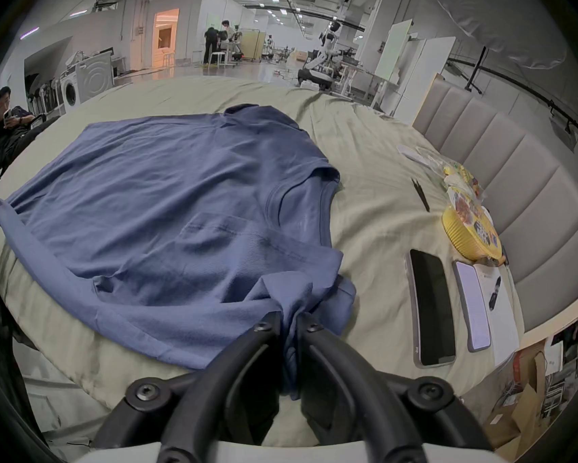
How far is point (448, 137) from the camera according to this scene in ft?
1.880

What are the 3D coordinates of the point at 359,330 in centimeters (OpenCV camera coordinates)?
(7.1, 10.0, 17.0)

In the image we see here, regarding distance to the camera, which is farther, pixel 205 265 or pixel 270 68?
pixel 270 68

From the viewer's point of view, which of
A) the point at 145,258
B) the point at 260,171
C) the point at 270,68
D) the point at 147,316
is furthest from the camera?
the point at 270,68

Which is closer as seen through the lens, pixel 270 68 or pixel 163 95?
pixel 163 95

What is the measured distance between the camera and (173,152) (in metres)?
0.267

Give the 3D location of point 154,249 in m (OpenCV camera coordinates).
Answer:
(-0.136, 0.018, 0.164)

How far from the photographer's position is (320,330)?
8.1cm

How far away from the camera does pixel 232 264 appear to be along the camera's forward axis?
16.6cm

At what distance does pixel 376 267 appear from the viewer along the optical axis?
22.1 cm

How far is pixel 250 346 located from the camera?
7.0 cm

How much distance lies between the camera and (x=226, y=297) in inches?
5.93

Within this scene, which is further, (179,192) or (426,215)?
(426,215)

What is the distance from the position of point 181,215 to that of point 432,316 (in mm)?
328

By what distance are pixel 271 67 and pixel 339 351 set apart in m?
6.577

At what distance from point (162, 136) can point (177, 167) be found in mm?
125

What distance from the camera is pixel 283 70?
4.177m

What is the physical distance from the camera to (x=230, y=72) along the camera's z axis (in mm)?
3324

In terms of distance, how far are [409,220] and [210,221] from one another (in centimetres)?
30.8

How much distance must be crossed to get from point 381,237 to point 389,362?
16.4 cm

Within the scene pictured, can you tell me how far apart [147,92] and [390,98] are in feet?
12.579

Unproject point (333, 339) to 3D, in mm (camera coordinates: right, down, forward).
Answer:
(19, 47, 73)

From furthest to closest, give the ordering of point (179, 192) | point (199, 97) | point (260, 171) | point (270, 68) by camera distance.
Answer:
point (270, 68)
point (199, 97)
point (260, 171)
point (179, 192)
